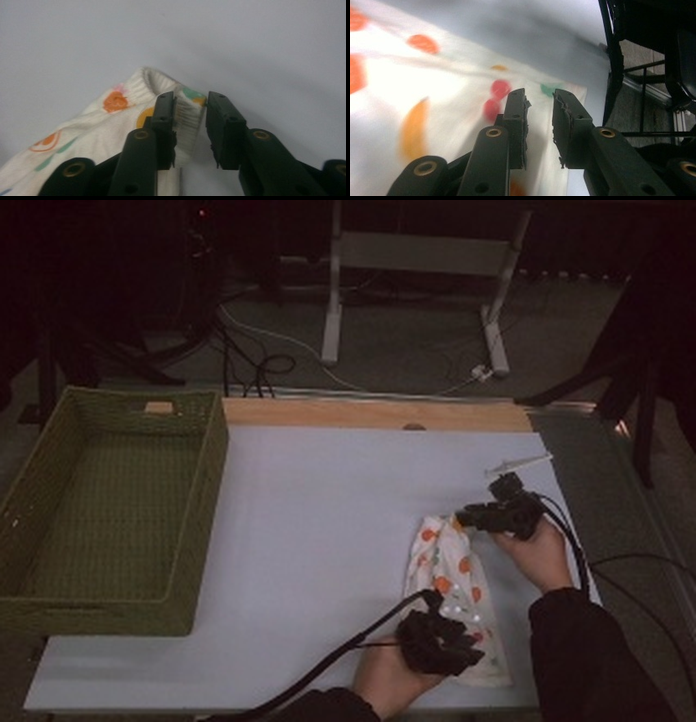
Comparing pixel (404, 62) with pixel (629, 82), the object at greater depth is pixel (629, 82).
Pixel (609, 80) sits 188 millimetres from the camera.
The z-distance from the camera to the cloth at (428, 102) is 128 millimetres.
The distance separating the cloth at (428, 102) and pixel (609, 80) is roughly 168 millimetres.
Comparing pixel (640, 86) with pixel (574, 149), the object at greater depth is pixel (640, 86).
